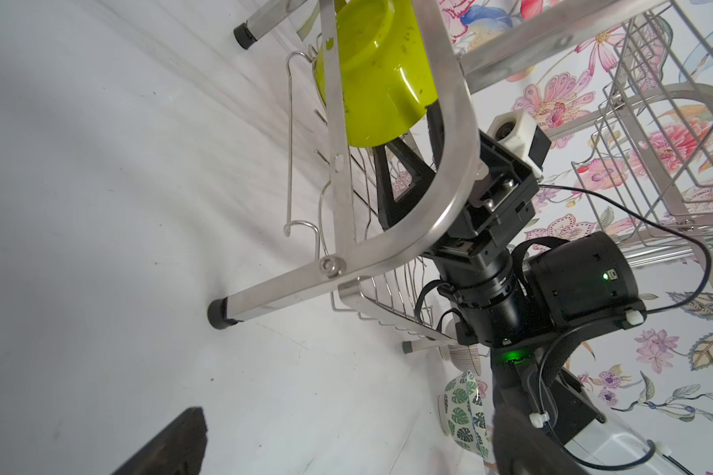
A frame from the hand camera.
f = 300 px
Prompt: With respect to the picture, does the lime green bowl seen at (380, 75) head down or up to reach the leaf-patterned white bowl seen at (465, 412)?
Response: down

Prompt: gripper right or left of the lime green bowl seen at (380, 75)?
Response: left

Prompt: The leaf-patterned white bowl seen at (465, 412) is the goal; which way does the lime green bowl seen at (380, 75) move relative to the camera: farther or closer?
Response: farther

Prompt: Looking across the image horizontally, which side of the leaf-patterned white bowl seen at (465, 412) are the gripper fingers on?
Response: left

